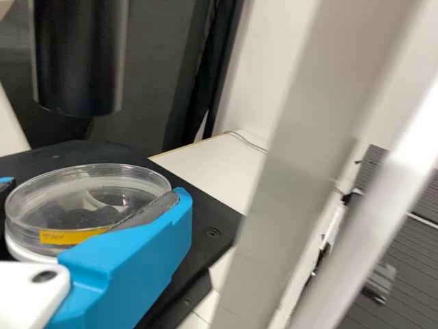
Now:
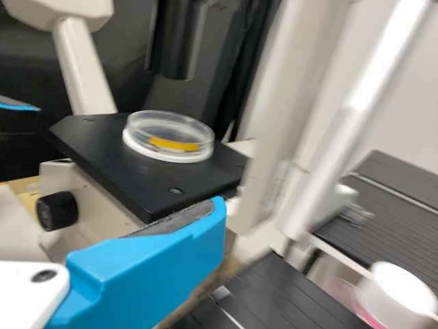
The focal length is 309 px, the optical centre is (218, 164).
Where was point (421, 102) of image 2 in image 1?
[423, 83]
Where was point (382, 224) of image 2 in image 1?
[413, 274]
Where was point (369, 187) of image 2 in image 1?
hidden
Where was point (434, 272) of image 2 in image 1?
out of view
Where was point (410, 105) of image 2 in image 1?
[411, 87]
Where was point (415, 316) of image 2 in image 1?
out of view
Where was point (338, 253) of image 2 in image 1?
out of view
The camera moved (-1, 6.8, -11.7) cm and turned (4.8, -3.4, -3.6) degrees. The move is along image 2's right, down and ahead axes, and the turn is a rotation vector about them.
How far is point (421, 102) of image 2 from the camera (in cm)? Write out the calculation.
Match in image 1: (423, 83)
Lens distortion: small
Without the rotation = (423, 83) rotated by (-4.8, 3.4, 3.6) degrees = (451, 121)
Parallax in x = 451 - 421 = 30 px
Pixels from centre = 451 - 218 = 233 px
Depth = (focal length · move right - pixels from centre · move ahead) / parallax = (309 · (-1) - 233 · (-11.7)) / 30 = (-309 - (-2726.1)) / 30 = 2417.1 / 30 = 80.6 cm
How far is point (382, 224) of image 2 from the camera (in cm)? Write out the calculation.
Match in image 1: (413, 274)
Lens distortion: small
Without the rotation = (413, 274) rotated by (-4.8, 3.4, 3.6) degrees = (439, 323)
Parallax in y = 323 - 224 = 99 px
Pixels from centre = 323 - 164 = 159 px
Depth = (focal length · move down - pixels from centre · move ahead) / parallax = (309 · 6.8 - 159 · (-11.7)) / 99 = (2101.2 - (-1860.3)) / 99 = 3961.5 / 99 = 40.0 cm
